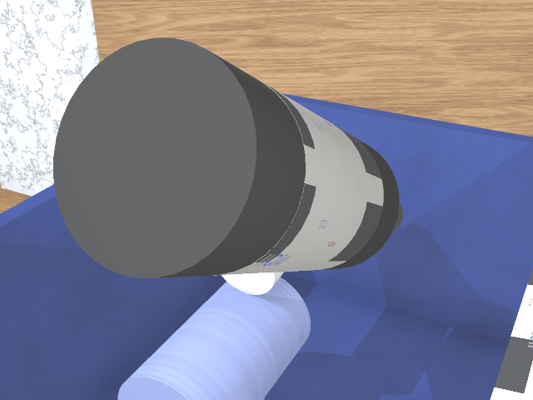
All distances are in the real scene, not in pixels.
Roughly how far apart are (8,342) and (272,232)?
220mm

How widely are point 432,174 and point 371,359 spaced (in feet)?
0.482

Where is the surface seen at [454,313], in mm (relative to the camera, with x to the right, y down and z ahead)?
(151, 91, 517)

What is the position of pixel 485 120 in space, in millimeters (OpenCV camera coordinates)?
(1093, -396, 3204)

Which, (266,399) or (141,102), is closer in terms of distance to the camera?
(141,102)

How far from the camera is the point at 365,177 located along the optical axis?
0.962 ft

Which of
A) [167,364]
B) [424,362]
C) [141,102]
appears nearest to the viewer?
[141,102]

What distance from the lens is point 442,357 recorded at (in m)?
0.489

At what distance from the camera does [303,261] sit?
10.67 inches

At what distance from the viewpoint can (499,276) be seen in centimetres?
48.3

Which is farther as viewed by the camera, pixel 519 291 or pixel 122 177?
pixel 519 291

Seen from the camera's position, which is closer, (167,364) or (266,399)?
(167,364)

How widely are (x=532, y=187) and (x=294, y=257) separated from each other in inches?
10.10

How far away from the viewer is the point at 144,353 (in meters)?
0.491

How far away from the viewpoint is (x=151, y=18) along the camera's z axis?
2920 mm

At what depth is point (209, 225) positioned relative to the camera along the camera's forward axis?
0.191m

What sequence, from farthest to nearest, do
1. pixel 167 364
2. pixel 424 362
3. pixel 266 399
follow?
1. pixel 424 362
2. pixel 266 399
3. pixel 167 364

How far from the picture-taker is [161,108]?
20.1cm

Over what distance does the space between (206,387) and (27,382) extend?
0.123m

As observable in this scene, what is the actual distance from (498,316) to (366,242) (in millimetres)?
230

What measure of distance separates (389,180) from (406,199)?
0.160 meters

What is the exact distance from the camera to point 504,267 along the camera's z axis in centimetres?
47.8

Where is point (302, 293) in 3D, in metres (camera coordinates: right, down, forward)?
(0.032, 0.082, 0.561)
